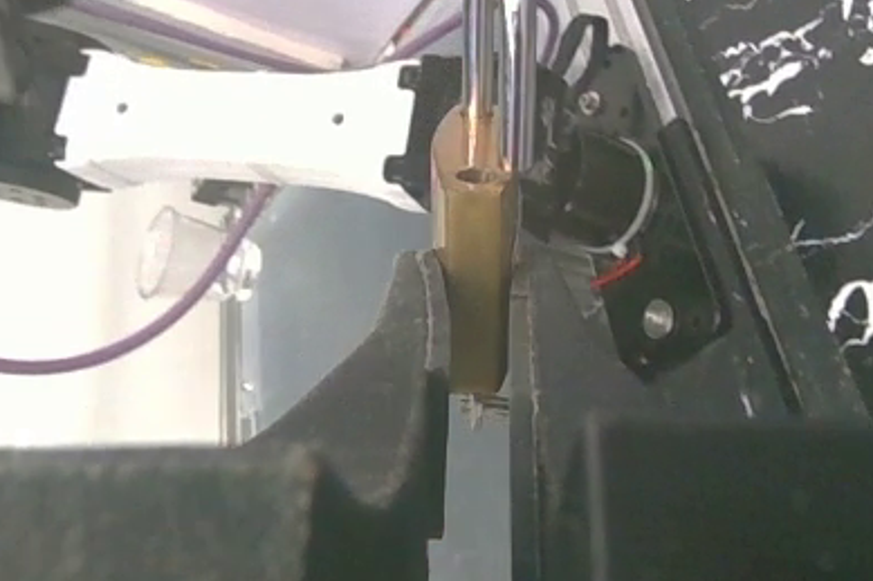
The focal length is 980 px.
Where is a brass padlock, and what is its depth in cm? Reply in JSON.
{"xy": [483, 153], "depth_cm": 13.7}
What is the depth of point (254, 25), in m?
0.820
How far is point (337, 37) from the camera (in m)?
0.846
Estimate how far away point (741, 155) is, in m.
0.494
